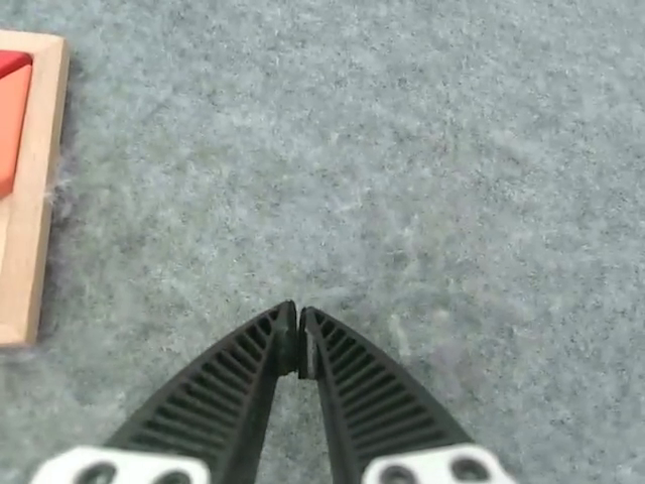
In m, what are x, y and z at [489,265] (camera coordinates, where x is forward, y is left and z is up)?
(0.201, -0.075, -0.013)

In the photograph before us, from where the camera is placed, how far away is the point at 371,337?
0.582 ft

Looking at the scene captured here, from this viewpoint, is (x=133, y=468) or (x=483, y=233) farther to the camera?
(x=483, y=233)

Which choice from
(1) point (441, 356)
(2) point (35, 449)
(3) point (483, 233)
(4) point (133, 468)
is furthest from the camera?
(3) point (483, 233)

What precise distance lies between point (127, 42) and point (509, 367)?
0.698ft

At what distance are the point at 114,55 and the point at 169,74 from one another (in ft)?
0.079

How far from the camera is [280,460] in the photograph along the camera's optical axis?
0.155 metres

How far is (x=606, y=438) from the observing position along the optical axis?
183mm

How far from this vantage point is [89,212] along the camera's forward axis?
0.172 meters

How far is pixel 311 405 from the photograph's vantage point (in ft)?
0.535

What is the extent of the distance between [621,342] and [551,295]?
1.42 inches

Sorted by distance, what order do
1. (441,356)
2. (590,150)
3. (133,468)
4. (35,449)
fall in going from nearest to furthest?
(133,468)
(35,449)
(441,356)
(590,150)

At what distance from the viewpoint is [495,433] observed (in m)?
0.174

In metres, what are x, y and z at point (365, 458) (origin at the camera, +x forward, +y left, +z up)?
(0.080, -0.008, -0.039)

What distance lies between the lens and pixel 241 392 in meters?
0.095

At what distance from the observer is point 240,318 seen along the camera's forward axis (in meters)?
0.170

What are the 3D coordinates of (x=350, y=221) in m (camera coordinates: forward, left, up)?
(0.194, -0.014, 0.006)

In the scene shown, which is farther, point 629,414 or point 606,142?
point 606,142

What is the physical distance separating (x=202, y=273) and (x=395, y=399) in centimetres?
10.1

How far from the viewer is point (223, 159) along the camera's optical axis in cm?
19.2

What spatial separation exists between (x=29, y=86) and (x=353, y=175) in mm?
132

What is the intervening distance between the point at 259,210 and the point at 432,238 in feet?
0.250
